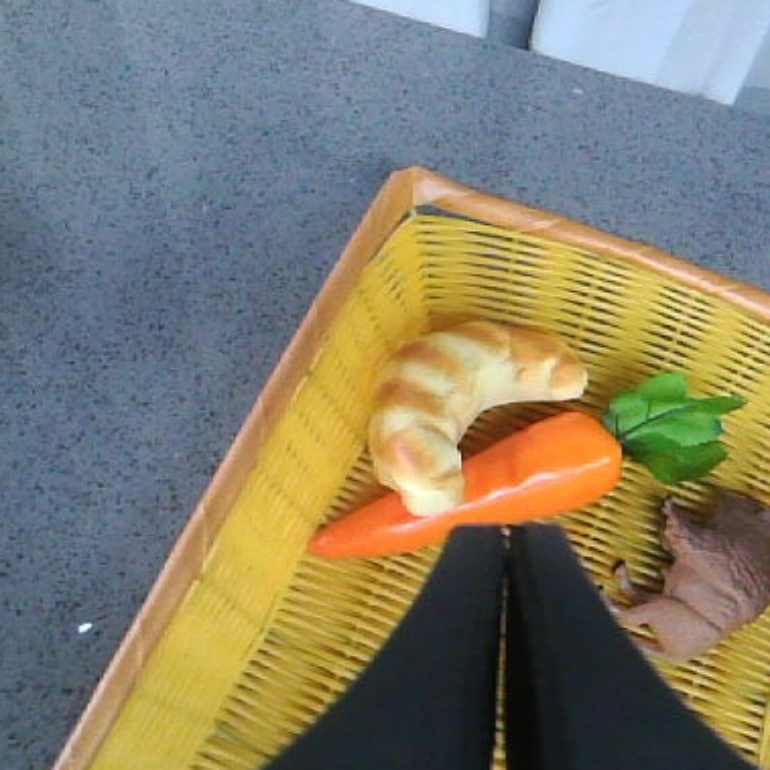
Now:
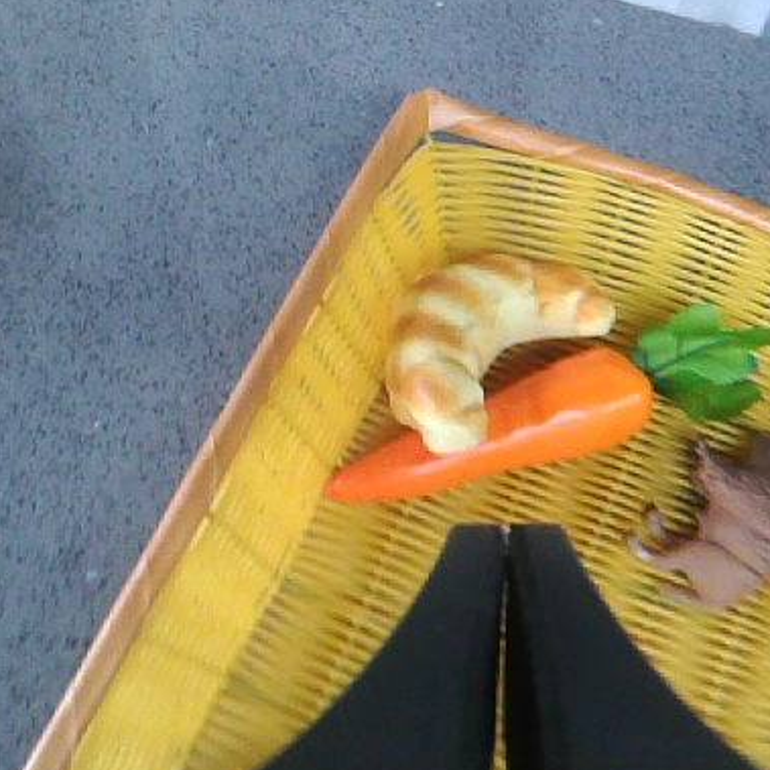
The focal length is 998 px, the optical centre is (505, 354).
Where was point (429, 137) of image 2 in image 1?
[414, 210]
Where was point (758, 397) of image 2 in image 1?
[725, 456]
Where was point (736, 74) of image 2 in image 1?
[708, 141]
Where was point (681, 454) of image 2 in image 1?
[650, 511]
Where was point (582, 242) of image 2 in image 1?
[558, 309]
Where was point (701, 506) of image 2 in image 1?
[667, 563]
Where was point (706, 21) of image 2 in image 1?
[681, 91]
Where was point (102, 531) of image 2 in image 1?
[97, 585]
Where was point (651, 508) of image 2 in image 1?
[619, 564]
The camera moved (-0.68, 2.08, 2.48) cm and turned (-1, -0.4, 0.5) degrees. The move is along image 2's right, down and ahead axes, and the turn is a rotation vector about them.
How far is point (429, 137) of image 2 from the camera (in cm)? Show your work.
Same point in image 1: (414, 210)
Lens distortion: small
Corrected for the turn = (414, 210) rotated by (1, 0.4, -0.5) degrees = (419, 193)
Disparity in y = 193 - 137 = 56 px
Pixels from centre = 193 - 354 = -161 px
Depth = (focal length × move down - pixels from centre × move ahead) / disparity = (998 × 2.08 - (-161) × 2.48) / 56 = (2075.84 - (-399.28)) / 56 = 2475.12 / 56 = 44.2 cm
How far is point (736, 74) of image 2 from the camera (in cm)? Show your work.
Same point in image 1: (708, 141)
Lens distortion: small
Corrected for the turn = (708, 141) rotated by (1, 0.4, -0.5) degrees = (714, 121)
Disparity in y = 121 - 74 = 47 px
Pixels from centre = 121 - 354 = -233 px
Depth = (focal length × move down - pixels from centre × move ahead) / disparity = (998 × 2.08 - (-233) × 2.48) / 47 = (2075.84 - (-577.84)) / 47 = 2653.68 / 47 = 56.5 cm
